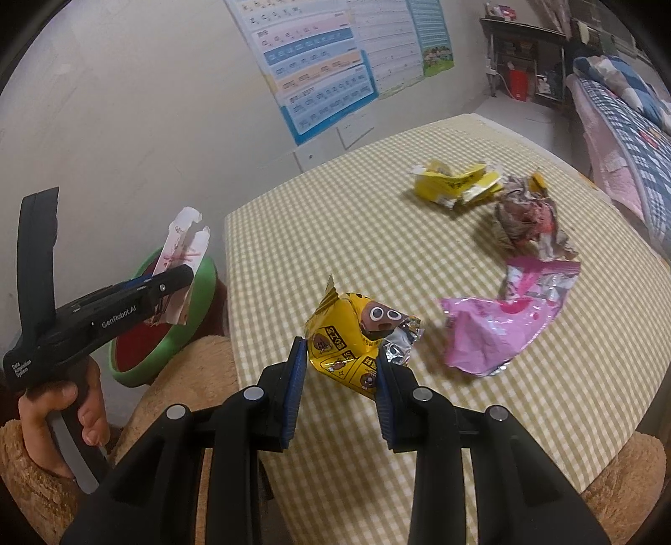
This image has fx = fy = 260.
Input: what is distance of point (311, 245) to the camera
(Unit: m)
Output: 0.302 metres
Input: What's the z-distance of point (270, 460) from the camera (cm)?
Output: 17.4 centimetres
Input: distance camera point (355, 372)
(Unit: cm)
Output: 11.2 centimetres
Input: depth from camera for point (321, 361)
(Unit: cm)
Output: 11.9 centimetres
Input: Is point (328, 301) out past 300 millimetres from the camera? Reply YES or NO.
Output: NO
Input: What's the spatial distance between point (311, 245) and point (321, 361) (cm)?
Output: 20.2 centimetres
